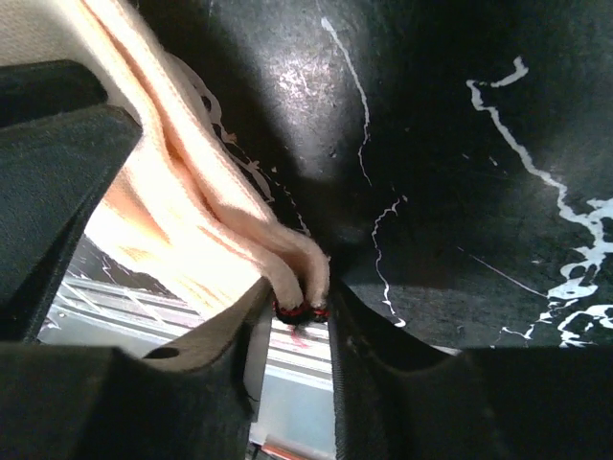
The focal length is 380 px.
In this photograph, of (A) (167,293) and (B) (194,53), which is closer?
(B) (194,53)

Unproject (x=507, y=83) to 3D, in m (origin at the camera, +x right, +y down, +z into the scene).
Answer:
(0.038, -0.029, 0.071)

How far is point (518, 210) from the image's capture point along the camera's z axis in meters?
0.093

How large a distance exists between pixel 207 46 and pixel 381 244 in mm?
76

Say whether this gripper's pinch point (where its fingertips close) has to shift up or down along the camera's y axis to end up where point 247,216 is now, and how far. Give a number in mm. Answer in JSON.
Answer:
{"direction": "up", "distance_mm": 25}

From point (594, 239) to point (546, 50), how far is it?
0.051 m

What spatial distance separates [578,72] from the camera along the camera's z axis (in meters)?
0.065

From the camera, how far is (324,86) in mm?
86

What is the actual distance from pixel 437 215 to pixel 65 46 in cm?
10.5

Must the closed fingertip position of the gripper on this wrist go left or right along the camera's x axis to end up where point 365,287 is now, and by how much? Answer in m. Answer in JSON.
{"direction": "right", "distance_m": 0.025}

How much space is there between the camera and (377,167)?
98 millimetres

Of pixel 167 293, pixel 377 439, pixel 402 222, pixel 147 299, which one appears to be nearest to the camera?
pixel 377 439

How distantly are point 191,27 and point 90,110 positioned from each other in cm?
3.1

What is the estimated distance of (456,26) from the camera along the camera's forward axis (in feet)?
0.219

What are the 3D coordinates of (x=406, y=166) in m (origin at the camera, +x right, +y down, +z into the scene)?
(0.025, -0.017, 0.095)

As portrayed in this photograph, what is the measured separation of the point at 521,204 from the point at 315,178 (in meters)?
0.054

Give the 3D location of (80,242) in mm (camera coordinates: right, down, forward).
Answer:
(-138, 5, 227)

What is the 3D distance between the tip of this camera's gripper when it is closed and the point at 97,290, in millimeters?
227

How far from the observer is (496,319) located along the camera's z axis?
0.132 metres

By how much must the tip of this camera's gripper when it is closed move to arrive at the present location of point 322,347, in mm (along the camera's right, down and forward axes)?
(11, 46, 69)

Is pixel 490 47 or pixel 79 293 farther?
pixel 79 293

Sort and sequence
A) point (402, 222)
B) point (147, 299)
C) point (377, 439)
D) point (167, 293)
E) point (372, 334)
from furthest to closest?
point (147, 299), point (167, 293), point (402, 222), point (372, 334), point (377, 439)

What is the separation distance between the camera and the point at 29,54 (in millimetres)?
97

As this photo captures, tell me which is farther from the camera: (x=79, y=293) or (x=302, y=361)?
(x=79, y=293)

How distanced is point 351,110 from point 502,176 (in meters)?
0.038

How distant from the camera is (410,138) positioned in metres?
0.088

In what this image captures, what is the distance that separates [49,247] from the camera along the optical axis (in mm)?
95
